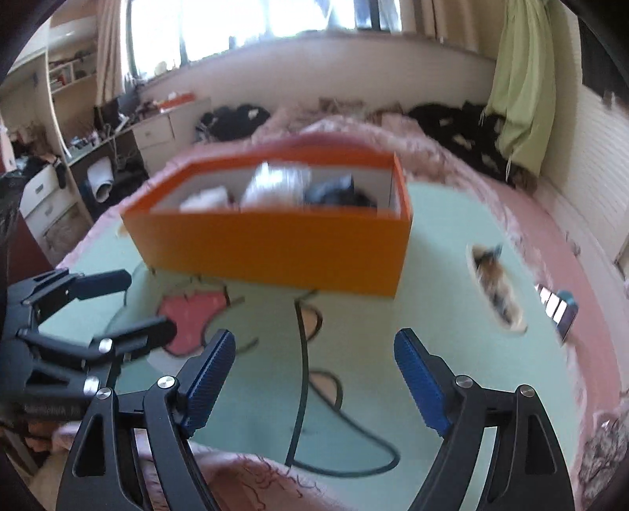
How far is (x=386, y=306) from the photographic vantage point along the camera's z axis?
0.17 m

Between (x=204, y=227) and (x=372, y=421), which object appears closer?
(x=372, y=421)

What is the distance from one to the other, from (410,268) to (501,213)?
52.1 centimetres

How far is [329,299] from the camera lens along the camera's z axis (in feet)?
0.59

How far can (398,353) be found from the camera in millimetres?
98

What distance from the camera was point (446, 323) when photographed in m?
0.15

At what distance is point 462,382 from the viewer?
0.06m

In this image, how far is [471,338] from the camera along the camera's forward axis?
0.14m

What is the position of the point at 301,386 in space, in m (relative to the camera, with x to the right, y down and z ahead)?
(-0.008, 0.079, 0.130)

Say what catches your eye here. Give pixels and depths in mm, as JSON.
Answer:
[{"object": "orange box", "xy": [275, 243], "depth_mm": 166}]

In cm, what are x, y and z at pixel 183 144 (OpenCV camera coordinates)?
(-87.8, -75.9, 132.6)

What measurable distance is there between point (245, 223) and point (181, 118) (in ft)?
5.31

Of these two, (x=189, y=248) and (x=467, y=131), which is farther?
(x=467, y=131)

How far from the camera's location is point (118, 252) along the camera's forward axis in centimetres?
25.7

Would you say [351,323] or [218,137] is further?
[218,137]

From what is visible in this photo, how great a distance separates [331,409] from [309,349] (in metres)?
0.04

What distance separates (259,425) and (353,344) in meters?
0.08

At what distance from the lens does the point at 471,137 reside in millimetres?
882
